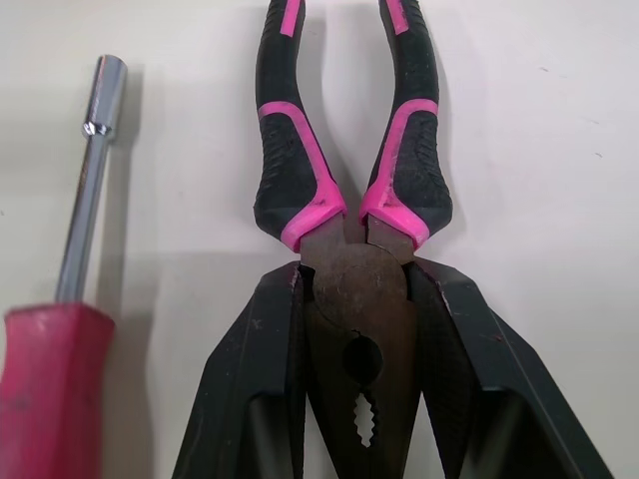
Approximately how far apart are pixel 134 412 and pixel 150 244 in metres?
0.041

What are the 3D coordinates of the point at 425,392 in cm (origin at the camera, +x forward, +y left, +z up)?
(7.8, -2.1, -3.0)

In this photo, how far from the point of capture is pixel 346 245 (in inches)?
3.50

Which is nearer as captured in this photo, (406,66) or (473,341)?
(473,341)

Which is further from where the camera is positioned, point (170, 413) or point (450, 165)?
point (450, 165)

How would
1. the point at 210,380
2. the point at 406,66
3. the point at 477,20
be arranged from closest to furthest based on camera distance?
the point at 210,380 < the point at 406,66 < the point at 477,20

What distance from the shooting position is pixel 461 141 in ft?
0.379

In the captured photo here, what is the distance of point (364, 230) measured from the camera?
0.328ft

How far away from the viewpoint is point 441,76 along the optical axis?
126mm

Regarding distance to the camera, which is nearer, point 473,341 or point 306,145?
point 473,341

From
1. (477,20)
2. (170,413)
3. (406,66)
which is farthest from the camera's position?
(477,20)

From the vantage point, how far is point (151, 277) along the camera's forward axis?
3.83 inches

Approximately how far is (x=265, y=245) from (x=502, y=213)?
65mm

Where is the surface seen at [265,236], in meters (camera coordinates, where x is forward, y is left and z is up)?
(0.104, 0.015, 0.002)

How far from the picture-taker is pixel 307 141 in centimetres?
10.1

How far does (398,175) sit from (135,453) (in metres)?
0.087

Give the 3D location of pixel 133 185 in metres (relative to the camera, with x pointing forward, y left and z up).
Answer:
(0.109, 0.053, 0.016)

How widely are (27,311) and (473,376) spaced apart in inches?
3.37

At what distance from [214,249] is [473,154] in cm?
7.9

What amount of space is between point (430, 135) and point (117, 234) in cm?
8.7

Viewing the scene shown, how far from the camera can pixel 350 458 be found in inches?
2.83

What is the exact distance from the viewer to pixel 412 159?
0.098 metres

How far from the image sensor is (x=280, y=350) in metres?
0.062
